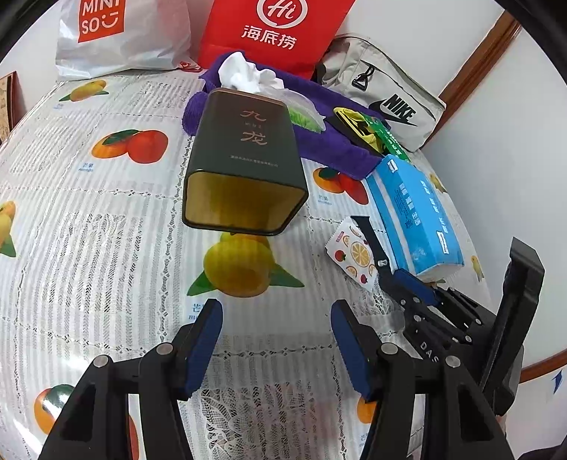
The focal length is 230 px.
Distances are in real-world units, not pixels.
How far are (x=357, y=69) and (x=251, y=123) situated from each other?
376 mm

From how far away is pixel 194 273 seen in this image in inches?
5.87

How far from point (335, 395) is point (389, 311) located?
101mm

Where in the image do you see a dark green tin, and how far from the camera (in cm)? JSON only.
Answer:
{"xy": [243, 162], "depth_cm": 13.6}

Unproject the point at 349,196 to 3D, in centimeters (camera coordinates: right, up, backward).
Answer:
(8.1, 4.2, -27.2)

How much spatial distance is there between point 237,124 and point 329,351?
0.184 metres

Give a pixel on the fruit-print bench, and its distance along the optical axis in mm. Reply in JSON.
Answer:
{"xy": [94, 255], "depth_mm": 121}

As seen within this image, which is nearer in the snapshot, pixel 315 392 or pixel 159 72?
pixel 315 392

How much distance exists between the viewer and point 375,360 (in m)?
0.068

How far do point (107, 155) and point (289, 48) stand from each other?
35.8 cm

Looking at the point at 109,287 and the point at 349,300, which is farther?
the point at 349,300

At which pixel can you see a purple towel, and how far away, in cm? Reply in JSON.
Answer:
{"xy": [333, 151], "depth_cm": 26.4}

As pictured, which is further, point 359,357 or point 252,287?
point 252,287

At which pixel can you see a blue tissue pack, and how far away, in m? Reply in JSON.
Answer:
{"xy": [411, 210], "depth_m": 0.229}

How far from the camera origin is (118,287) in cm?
11.9

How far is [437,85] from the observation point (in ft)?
1.697

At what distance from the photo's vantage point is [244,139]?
0.147 meters

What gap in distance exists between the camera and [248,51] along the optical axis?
1.054 ft

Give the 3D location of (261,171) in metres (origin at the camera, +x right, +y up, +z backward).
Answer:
(-0.013, 0.036, -0.137)

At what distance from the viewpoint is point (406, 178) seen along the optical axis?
248 millimetres

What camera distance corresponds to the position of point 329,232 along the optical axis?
8.82 inches
